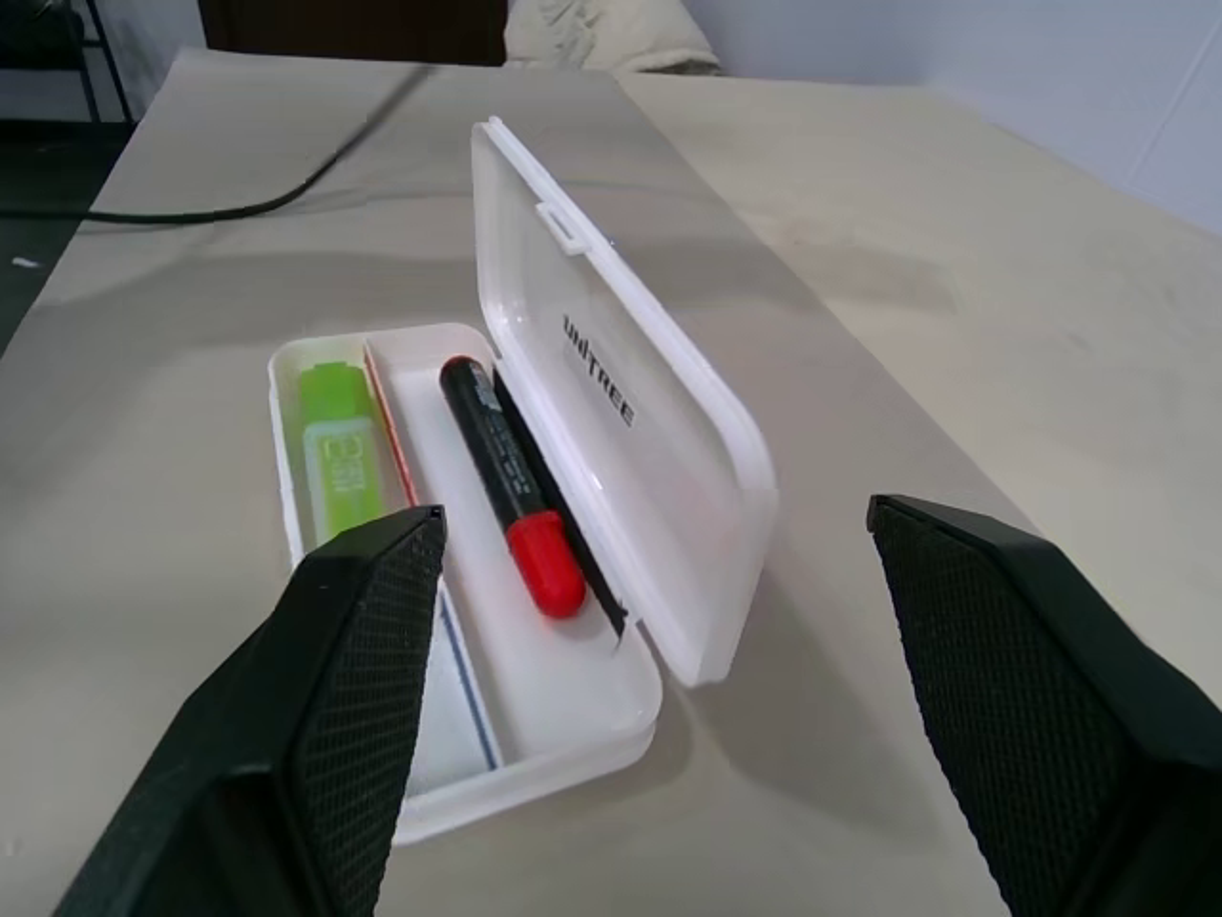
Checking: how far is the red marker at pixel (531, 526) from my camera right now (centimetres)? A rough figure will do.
24 centimetres

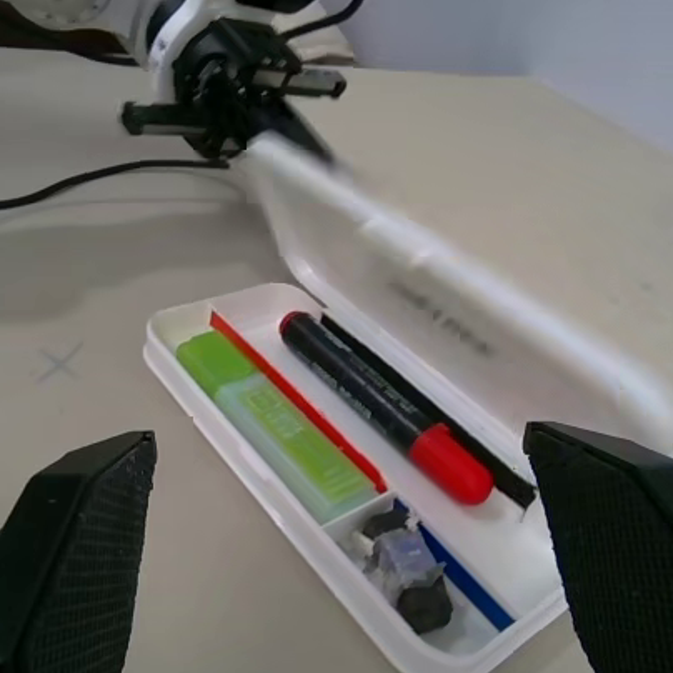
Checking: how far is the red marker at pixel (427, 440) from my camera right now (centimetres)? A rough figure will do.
26 centimetres

